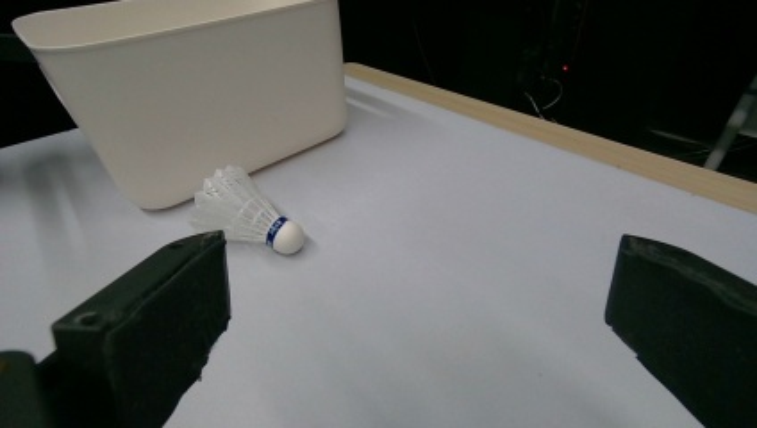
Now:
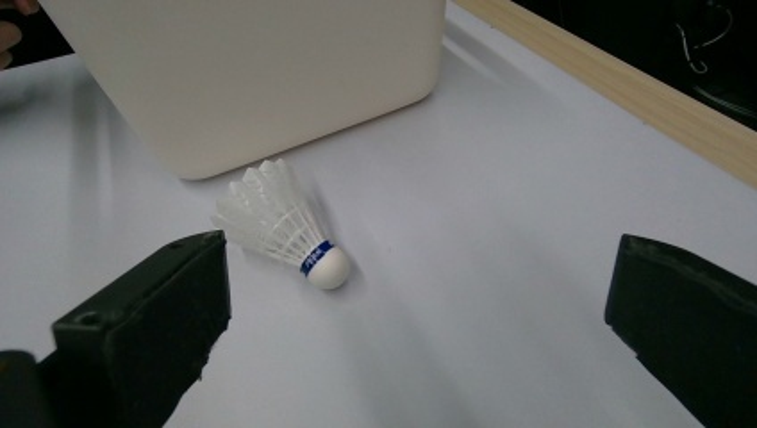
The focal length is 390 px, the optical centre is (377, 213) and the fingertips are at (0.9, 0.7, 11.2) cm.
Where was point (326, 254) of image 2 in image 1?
[284, 225]
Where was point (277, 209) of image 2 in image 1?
[242, 196]
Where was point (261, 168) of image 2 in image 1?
[226, 169]
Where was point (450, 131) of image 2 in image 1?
[364, 151]
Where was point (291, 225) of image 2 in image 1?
[255, 207]
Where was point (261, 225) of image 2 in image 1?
[231, 209]
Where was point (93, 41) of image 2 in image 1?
[83, 95]
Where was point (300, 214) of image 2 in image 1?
[260, 199]
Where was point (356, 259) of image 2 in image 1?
[307, 233]
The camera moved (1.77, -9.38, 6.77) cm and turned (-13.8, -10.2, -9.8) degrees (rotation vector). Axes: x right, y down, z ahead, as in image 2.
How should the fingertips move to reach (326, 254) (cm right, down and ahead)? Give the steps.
Match in image 1: (284, 225)
Lens distortion: small
Corrected for the turn = (284, 225) rotated by (13.8, 10.2, 9.8) degrees = (361, 121)
Parallax in y = 121 - 254 = -133 px
Pixels from centre = 121 - 213 = -92 px
Depth = (focal length · move down - pixels from centre · move ahead) / parallax = (390 · (-9.38) - (-92) · 6.77) / (-133) = (-3658.2 - (-622.84)) / (-133) = -3035.36 / (-133) = 22.8 cm
Right of the camera = (x - centre x) · depth / focal length = (326 - 377) · 22.8 / 390 = -3.0 cm
Down from the camera = (y - centre y) · depth / focal length = (254 - 213) · 22.8 / 390 = 2.4 cm
Offset = (right, down, depth) - fingertips = (-3.0, 2.4, 22.8) - (0.9, 0.7, 11.2) = (-3.9, 1.7, 11.6) cm
Between the fingers? no
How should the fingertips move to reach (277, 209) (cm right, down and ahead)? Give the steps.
Match in image 1: (242, 196)
Lens distortion: small
Corrected for the turn = (242, 196) rotated by (13.8, 10.2, 9.8) degrees = (324, 85)
Parallax in y = 85 - 209 = -124 px
Pixels from centre = 85 - 213 = -128 px
Depth = (focal length · move down - pixels from centre · move ahead) / parallax = (390 · (-9.38) - (-128) · 6.77) / (-124) = (-3658.2 - (-866.56)) / (-124) = -2791.64 / (-124) = 22.5 cm
Right of the camera = (x - centre x) · depth / focal length = (277 - 377) · 22.5 / 390 = -5.8 cm
Down from the camera = (y - centre y) · depth / focal length = (209 - 213) · 22.5 / 390 = -0.2 cm
Offset = (right, down, depth) - fingertips = (-5.8, -0.2, 22.5) - (0.9, 0.7, 11.2) = (-6.7, -0.9, 11.3) cm
Between the fingers? no
